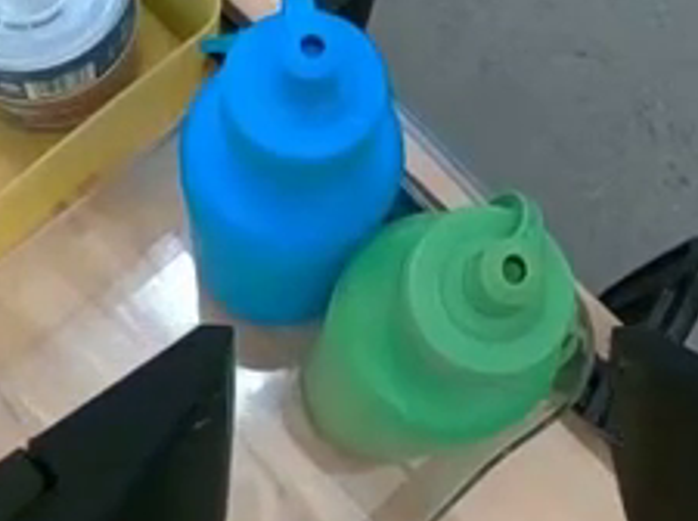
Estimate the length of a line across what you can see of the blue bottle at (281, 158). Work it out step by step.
Physical size ~ 7.2 cm
Edge pixels: (181, 158), (404, 158)
Size in pixels = 404 - 181 = 223 px
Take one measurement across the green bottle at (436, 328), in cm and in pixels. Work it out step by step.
Physical size ~ 7.5 cm
Edge pixels: (411, 215), (463, 448)
Size in pixels = sqrt((463 - 411)**2 + (448 - 215)**2) = 239 px
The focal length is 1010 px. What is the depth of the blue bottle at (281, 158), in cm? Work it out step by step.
Distance = focal length * physical size / size in pixels = 1010 * 7.2 / 223 = 32.6 cm
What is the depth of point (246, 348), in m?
0.441
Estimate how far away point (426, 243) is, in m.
0.271
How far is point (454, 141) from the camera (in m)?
1.401
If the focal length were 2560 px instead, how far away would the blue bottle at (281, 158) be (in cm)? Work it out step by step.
Distance = focal length * physical size / size in pixels = 2560 * 7.2 / 223 = 82.7 cm
